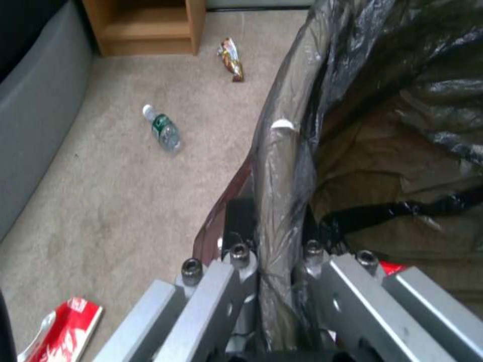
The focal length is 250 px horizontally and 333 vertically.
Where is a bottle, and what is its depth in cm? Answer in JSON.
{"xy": [165, 131], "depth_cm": 67.4}
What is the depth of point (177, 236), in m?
0.573
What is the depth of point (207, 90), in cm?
84.3
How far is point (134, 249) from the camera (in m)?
0.560
